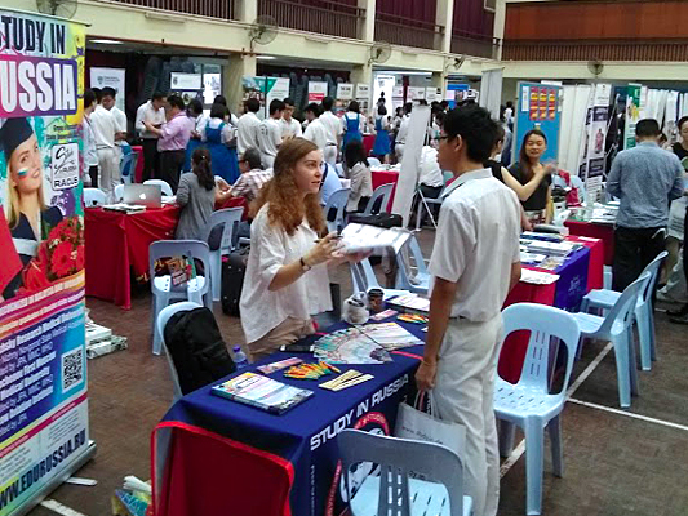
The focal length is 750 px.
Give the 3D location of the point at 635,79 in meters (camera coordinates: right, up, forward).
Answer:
(8.36, 5.12, 21.56)

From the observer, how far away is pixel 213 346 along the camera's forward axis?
107 inches

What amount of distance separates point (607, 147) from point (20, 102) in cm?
889

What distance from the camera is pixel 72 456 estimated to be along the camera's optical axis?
125 inches

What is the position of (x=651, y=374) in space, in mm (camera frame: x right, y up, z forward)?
(1941, -738, 4754)

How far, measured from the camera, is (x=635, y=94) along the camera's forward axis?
31.7 ft

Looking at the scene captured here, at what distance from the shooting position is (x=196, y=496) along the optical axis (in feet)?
7.49

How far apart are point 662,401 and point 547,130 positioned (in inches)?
190

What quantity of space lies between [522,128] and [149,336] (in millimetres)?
4764

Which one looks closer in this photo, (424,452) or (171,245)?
(424,452)

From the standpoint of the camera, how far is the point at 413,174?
15.1ft

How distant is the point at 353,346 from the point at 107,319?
3153 millimetres

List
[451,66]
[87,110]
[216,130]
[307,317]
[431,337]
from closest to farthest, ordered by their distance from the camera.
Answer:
1. [431,337]
2. [307,317]
3. [87,110]
4. [216,130]
5. [451,66]

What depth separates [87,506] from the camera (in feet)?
9.80

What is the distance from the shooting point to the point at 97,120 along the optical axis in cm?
884

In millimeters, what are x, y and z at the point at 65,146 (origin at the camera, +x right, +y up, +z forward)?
(-1068, 428, 2897)

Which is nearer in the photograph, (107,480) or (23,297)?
(23,297)

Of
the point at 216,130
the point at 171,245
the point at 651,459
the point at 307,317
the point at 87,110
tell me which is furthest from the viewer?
the point at 216,130

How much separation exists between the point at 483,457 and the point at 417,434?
0.75 feet

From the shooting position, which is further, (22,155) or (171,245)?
(171,245)

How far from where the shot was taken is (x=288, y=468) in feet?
6.65

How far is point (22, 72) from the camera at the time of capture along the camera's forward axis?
2565 millimetres

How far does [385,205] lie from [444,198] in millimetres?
5457
